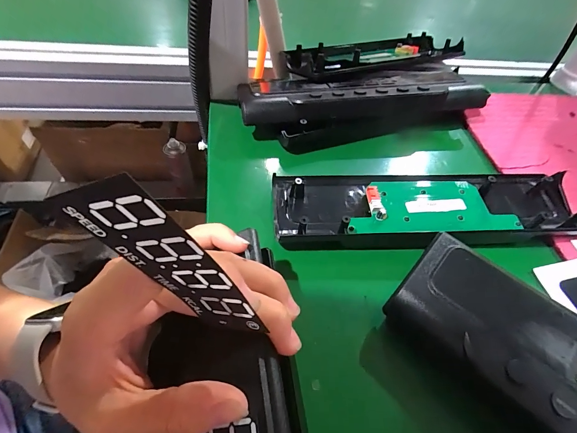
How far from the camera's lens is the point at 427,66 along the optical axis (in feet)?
1.254

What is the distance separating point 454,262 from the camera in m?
0.192

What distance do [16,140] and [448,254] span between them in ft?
5.240

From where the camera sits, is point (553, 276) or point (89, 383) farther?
point (553, 276)

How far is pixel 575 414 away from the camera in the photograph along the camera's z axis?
0.148 meters

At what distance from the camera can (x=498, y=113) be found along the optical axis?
348 millimetres

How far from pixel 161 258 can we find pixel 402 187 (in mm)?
213

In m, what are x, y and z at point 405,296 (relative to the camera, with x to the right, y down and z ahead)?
(0.070, 0.048, 0.187)

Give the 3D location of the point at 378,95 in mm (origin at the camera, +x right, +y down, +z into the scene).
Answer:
(85, -114, 294)

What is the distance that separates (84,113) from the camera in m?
0.406

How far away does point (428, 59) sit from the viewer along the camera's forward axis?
389 millimetres

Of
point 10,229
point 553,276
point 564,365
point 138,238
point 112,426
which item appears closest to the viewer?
point 138,238

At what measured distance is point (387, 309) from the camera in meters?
0.194

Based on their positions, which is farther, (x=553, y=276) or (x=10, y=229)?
(x=10, y=229)

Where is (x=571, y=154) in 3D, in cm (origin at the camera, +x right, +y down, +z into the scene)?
(28.5, -6.3, 31.3)

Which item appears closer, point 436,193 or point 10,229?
point 436,193

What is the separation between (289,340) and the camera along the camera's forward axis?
0.142 meters

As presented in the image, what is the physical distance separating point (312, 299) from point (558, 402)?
0.439 feet

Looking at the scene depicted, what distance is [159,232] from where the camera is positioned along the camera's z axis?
0.086 m

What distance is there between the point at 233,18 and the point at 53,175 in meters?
1.326

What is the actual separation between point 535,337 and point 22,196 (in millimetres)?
1296

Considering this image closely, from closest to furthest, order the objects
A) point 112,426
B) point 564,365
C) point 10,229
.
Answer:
point 112,426 < point 564,365 < point 10,229

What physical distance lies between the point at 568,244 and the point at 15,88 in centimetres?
59.3
